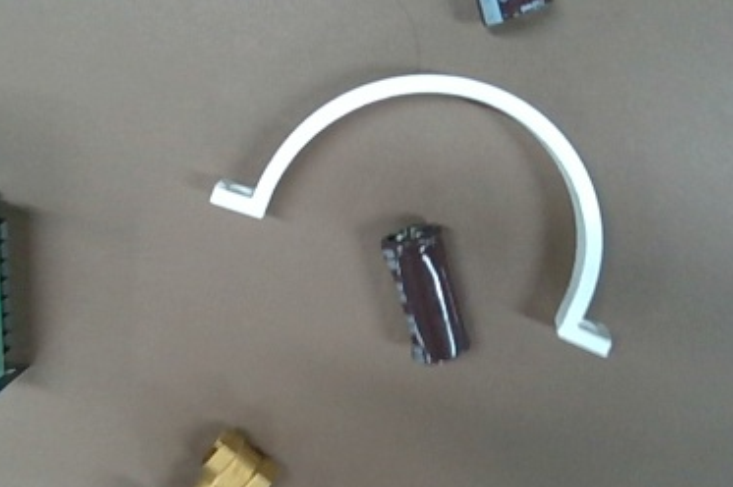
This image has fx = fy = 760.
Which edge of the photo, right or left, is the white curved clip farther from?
Right
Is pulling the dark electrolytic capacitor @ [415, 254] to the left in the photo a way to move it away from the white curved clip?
No
